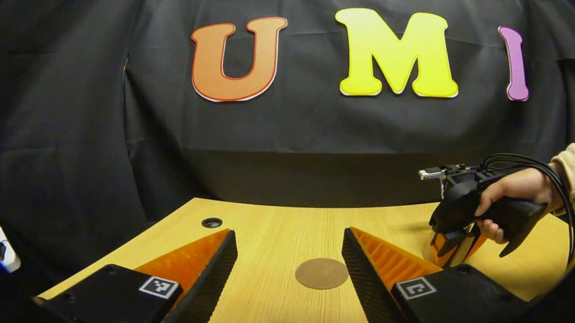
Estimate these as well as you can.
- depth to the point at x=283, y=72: 0.552 m.
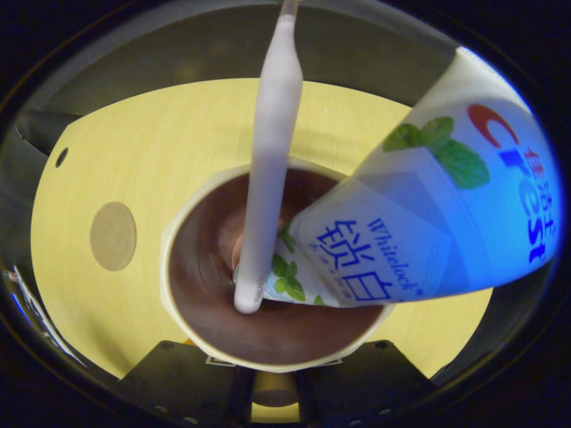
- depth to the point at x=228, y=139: 0.215 m.
